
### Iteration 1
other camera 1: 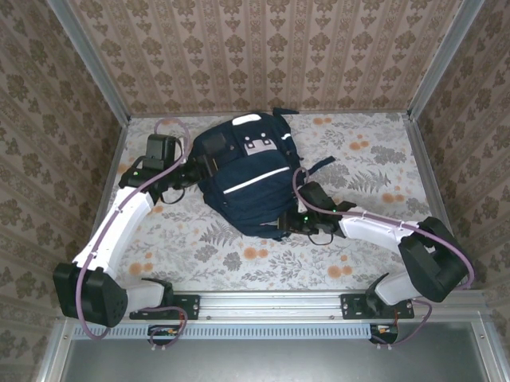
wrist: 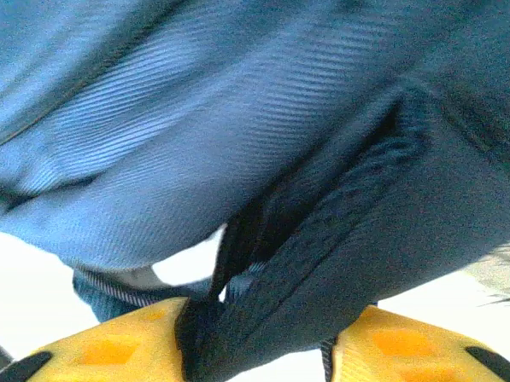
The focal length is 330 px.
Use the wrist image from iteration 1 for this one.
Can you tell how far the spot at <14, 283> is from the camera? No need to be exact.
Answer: 0.29 m

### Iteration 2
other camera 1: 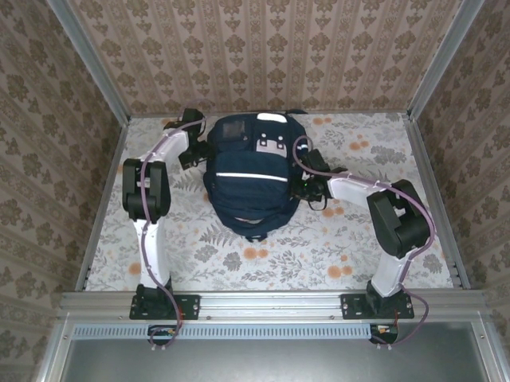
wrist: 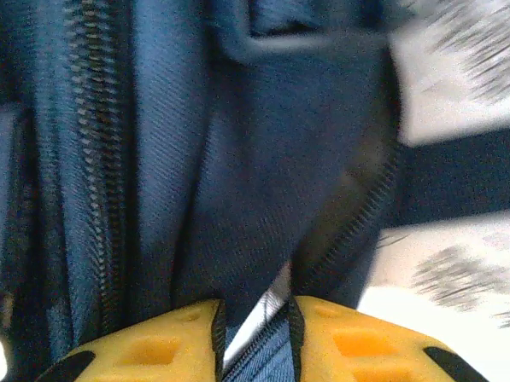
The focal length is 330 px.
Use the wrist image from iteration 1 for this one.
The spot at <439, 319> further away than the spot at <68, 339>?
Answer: yes
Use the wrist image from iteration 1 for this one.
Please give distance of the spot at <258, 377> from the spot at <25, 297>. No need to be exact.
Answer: 0.24 m
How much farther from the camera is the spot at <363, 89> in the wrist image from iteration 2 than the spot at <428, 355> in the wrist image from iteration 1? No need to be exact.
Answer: 0.03 m
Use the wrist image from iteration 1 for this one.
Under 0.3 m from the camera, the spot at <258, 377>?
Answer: yes
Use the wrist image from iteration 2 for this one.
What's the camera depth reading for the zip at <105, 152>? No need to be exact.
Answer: 0.07 m
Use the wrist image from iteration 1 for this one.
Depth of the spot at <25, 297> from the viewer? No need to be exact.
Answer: 0.28 m
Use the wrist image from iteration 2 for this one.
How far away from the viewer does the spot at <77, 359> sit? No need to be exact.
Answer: 0.06 m
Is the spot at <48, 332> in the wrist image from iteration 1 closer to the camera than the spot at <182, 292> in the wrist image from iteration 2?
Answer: no
